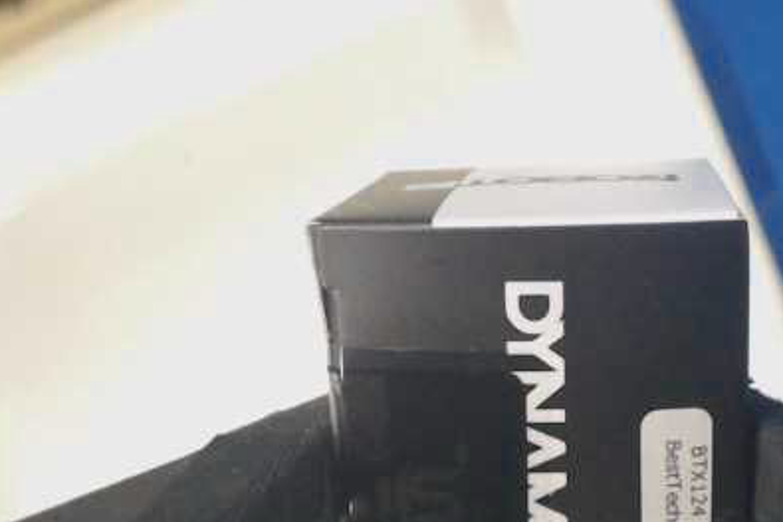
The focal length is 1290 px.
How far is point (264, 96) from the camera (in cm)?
28.6
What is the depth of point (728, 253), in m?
0.13
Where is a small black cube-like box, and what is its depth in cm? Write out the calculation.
Pixel: (538, 326)
Opposite edges: (335, 446), (747, 431)
Apparent size = sqrt((747 - 335)^2 + (446 - 431)^2) = 412 px
Real size: about 4.4 cm
Distance from the camera = focal length * real size / apparent size = 1290 * 4.4 / 412 = 13.8 cm
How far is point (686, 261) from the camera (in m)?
0.13
